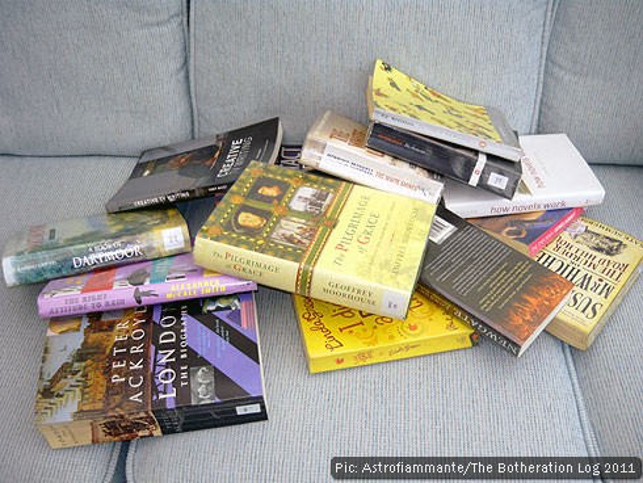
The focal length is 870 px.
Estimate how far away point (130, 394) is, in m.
0.763
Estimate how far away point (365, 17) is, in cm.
91.9
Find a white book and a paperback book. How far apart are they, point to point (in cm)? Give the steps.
White book: at (537, 184), depth ≈ 91.1 cm
Paperback book: at (318, 239), depth ≈ 81.5 cm
Difference in the image plane ≈ 23.6 cm
Depth difference = 91.1 - 81.5 = 9.6 cm
Total distance = √(difference in the image plane² + depth difference²) = √(23.6² + 9.6²) = 25.5 cm
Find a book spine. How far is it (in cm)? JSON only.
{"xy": [470, 319], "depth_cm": 79.9}
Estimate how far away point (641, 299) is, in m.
0.851
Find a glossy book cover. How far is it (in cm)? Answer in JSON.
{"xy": [151, 372], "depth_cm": 77.9}
